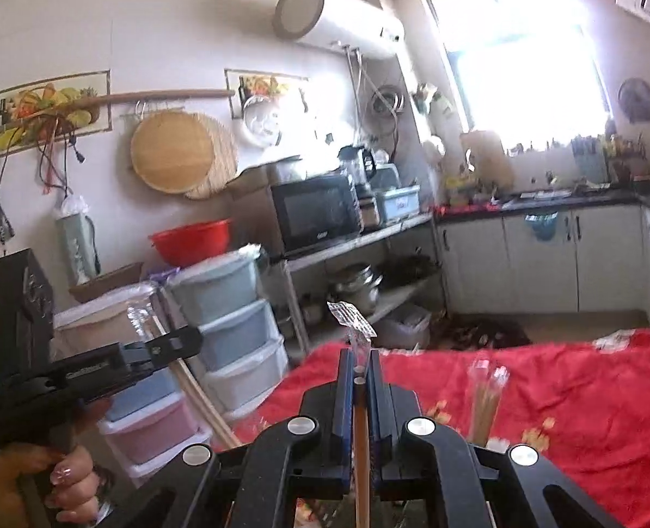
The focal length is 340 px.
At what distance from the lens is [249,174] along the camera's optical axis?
123.7 centimetres

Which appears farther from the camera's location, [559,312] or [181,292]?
[559,312]

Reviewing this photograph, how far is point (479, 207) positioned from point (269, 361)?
1.457 meters

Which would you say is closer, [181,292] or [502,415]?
[502,415]

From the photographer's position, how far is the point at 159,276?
2.914 ft

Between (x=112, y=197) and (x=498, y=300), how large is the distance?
2037 mm

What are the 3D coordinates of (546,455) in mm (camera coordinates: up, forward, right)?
(-237, 294, 268)

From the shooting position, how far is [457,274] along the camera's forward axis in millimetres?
1945

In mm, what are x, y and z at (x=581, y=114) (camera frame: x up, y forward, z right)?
(1052, 1587, 1687)

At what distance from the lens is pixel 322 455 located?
0.231 feet

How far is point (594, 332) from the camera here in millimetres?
1325

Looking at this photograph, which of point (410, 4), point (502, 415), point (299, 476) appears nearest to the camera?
point (299, 476)

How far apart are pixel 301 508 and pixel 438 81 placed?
8.668ft

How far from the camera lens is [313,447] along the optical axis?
0.073 metres

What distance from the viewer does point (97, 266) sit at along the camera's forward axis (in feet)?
3.262

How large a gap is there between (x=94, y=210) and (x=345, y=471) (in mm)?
1294

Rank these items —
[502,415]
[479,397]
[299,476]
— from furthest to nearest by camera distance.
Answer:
1. [502,415]
2. [479,397]
3. [299,476]

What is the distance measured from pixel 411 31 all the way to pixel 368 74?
2.183 ft

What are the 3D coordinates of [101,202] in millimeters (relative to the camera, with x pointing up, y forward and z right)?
(232, 1022, -832)

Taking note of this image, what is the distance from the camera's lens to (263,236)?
4.013 feet

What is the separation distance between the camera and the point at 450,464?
0.058 meters

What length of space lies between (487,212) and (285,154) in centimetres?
114.4

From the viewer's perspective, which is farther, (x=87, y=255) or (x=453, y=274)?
(x=453, y=274)
